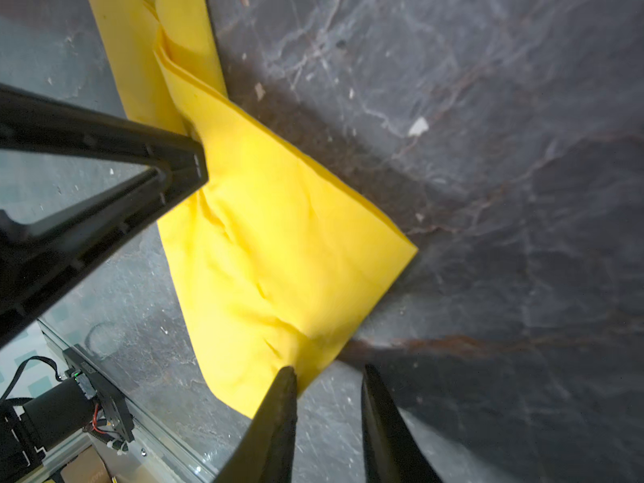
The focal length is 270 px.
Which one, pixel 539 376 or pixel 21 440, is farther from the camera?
pixel 21 440

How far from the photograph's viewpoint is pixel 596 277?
0.177ft

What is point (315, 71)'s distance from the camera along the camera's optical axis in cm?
7.4

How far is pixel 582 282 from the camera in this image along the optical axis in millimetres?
56

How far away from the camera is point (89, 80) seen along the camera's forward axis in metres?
0.15

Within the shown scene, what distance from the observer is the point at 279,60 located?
0.258 ft

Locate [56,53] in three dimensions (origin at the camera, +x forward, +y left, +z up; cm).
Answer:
(15.8, 15.6, 10.4)

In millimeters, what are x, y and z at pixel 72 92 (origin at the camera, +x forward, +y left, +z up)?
(162, 149, 84)

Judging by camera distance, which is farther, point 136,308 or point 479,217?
point 136,308

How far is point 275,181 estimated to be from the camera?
0.08 meters

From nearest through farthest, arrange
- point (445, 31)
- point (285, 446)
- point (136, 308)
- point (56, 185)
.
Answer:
point (445, 31), point (285, 446), point (136, 308), point (56, 185)

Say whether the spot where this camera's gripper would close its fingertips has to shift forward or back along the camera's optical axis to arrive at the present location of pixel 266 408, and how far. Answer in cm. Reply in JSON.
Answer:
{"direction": "back", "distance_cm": 2.1}

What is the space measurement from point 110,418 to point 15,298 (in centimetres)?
40.6

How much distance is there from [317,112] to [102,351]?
382mm

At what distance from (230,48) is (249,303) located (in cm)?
8.5

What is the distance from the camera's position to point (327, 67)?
0.07 metres

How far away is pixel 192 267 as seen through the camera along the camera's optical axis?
0.412 feet

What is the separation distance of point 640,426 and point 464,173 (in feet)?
0.21

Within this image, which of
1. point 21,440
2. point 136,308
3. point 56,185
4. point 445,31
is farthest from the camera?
point 21,440

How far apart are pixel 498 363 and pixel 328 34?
0.09 meters

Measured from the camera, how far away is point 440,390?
0.08 metres

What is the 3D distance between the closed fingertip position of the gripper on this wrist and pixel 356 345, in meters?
0.02

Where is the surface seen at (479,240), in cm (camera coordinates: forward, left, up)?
(6.4, -3.8, 0.0)

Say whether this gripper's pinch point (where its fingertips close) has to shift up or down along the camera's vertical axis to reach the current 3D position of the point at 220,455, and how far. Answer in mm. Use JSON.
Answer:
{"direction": "down", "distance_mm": 101}

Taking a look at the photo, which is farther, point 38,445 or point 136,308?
point 38,445

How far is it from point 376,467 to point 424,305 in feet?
0.14

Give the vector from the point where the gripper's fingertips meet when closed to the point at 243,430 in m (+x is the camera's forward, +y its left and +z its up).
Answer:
(0.075, 0.049, -0.062)
